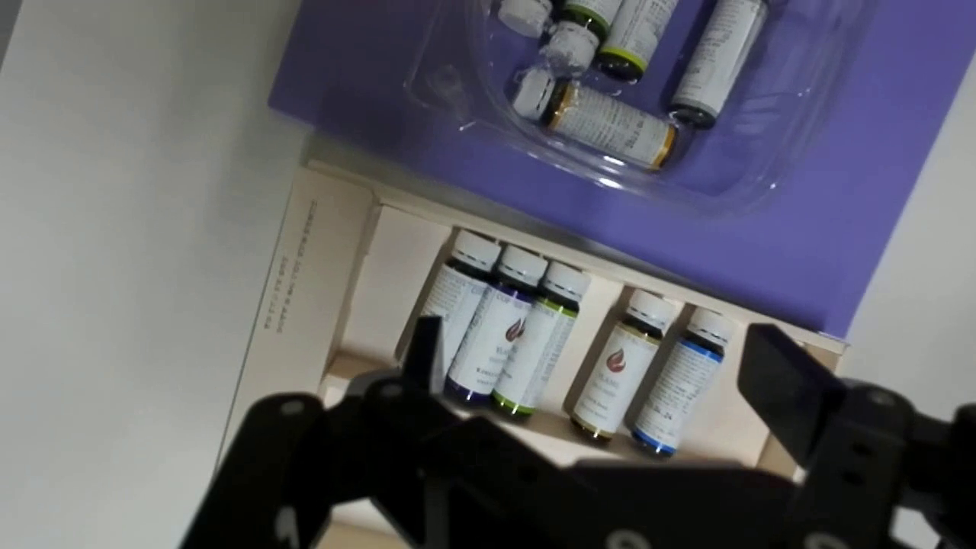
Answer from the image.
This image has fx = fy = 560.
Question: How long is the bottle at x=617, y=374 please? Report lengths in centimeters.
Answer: 7.9 centimeters

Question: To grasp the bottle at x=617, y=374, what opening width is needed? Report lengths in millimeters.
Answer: 23 millimeters

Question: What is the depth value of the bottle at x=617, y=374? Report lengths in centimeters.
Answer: 28.1 centimeters

